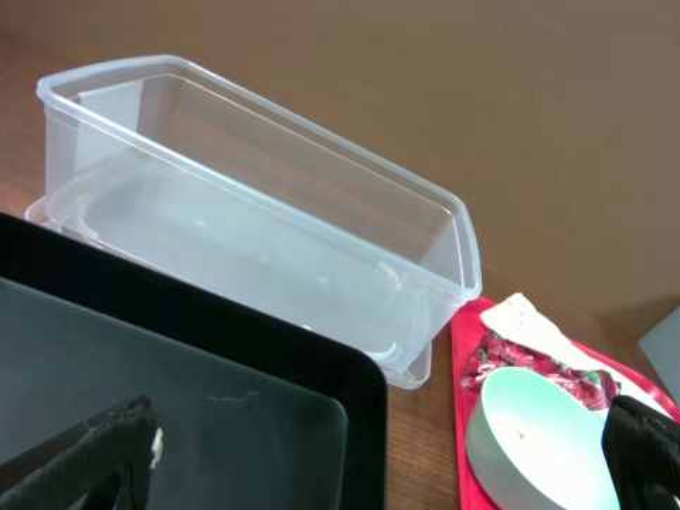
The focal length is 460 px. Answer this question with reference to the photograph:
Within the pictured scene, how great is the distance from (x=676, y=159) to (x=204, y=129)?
545 mm

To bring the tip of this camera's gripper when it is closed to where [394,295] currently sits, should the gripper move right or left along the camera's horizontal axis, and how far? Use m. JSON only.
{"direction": "right", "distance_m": 0.031}

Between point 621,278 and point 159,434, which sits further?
point 621,278

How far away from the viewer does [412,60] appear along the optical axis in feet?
1.737

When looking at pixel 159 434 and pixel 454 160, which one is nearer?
pixel 159 434

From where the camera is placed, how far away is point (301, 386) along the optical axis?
32.1 centimetres

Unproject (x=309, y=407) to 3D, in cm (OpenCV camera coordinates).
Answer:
(-2.0, 10.2, 31.1)

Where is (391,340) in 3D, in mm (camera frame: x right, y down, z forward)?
(40, 65, 350)

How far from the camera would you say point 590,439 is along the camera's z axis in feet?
1.116

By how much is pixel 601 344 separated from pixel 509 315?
0.668 feet

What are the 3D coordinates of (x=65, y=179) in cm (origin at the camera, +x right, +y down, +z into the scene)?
(-18.6, -5.2, 33.1)

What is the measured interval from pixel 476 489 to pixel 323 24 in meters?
0.495

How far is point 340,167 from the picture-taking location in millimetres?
463

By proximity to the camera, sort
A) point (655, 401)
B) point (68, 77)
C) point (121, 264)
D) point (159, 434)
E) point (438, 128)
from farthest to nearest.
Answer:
point (438, 128) → point (655, 401) → point (68, 77) → point (121, 264) → point (159, 434)

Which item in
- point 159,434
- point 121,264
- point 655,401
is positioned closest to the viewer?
point 159,434

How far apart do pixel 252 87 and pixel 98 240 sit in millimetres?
315

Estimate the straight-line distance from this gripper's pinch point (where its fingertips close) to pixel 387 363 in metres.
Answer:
0.274

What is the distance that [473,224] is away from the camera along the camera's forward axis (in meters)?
0.612

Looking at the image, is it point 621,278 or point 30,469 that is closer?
point 30,469

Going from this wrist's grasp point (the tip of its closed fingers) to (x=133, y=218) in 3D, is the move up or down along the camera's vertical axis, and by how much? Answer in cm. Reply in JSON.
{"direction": "up", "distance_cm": 5.9}

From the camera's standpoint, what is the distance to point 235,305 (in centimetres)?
30.3

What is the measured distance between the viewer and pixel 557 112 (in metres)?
0.522

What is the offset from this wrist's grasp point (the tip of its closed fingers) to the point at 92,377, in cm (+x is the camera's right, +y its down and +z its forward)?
(-14.6, 3.4, 17.4)

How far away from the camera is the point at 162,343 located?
0.305 meters

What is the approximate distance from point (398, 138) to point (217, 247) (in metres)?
0.325

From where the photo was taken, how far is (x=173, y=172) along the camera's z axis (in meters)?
0.299

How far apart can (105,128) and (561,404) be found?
15.13 inches
